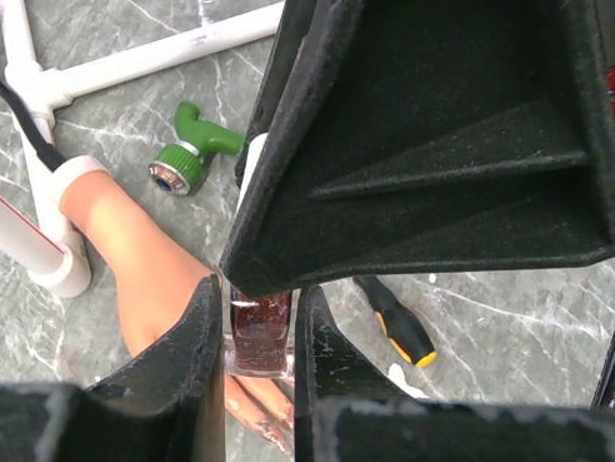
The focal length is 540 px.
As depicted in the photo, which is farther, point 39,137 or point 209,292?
point 39,137

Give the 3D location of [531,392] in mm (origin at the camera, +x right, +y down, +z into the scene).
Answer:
(158, 114, 383)

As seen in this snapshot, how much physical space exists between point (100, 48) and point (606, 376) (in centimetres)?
52.5

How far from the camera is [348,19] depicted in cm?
7.3

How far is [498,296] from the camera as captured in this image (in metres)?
0.413

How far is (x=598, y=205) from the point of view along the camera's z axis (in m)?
0.091

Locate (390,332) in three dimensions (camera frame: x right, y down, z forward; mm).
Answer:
(59, 72, 386)

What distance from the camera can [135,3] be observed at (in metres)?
0.551

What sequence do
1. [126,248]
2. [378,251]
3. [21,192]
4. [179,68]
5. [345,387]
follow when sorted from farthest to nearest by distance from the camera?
1. [179,68]
2. [21,192]
3. [126,248]
4. [378,251]
5. [345,387]

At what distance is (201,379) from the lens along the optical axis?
3.18 inches

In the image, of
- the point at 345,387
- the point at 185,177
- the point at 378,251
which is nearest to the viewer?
the point at 345,387

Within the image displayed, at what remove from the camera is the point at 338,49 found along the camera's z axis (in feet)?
0.248

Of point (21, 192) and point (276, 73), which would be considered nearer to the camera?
point (276, 73)

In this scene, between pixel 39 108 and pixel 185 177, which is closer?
pixel 185 177

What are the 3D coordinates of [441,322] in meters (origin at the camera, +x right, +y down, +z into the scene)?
(0.100, 0.068, 0.406)

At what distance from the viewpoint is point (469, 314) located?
16.04 inches

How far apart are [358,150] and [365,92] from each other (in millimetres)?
11

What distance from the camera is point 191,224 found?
17.53 inches

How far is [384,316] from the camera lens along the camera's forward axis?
0.390 m

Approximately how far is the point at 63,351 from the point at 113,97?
0.238 meters

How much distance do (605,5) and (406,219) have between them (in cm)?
4.8

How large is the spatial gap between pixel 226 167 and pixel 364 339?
0.187 m
